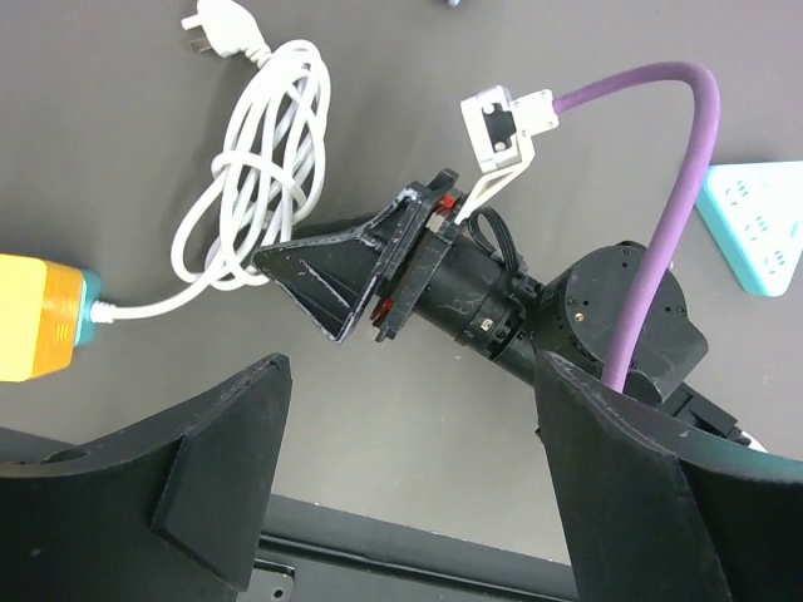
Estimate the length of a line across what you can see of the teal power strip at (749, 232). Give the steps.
Actual span: about 12.6 cm
Edge pixels: (749, 164), (749, 291)
Span in pixels = 291 - 164 = 127 px
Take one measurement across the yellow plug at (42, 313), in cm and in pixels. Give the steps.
Actual span: about 5.9 cm
Edge pixels: (42, 261), (42, 374)
Span in pixels = 374 - 261 = 113 px
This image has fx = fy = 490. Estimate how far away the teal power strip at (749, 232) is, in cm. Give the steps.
Depth = focal length * actual span / span in pixels = 490 * 12.6 / 127 = 48.6 cm
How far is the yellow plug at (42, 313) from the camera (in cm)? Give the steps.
Depth = focal length * actual span / span in pixels = 490 * 5.9 / 113 = 25.6 cm
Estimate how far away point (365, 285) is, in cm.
28.1
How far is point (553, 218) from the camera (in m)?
0.430
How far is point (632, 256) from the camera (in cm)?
22.2
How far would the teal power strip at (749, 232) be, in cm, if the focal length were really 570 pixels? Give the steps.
Depth = focal length * actual span / span in pixels = 570 * 12.6 / 127 = 56.6 cm
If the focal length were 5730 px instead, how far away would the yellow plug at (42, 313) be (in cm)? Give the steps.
Depth = focal length * actual span / span in pixels = 5730 * 5.9 / 113 = 299.2 cm
